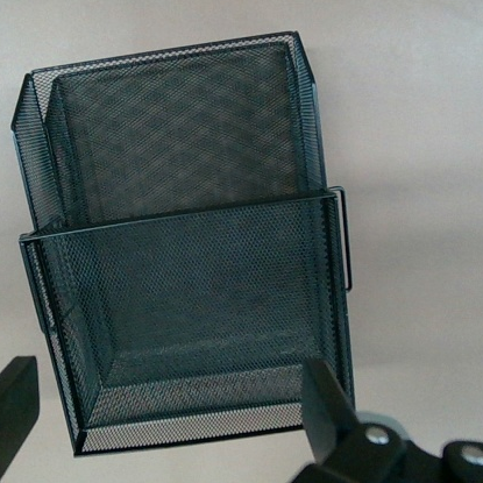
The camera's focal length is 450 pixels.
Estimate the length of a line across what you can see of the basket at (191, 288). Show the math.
Actual size ≈ 36.5 cm
Edge pixels: (157, 52), (215, 439)
Size in pixels = √((215 − 157)² + (439 − 52)²) = 391 px
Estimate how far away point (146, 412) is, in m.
0.42
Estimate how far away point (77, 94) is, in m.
0.47
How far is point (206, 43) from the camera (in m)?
0.43
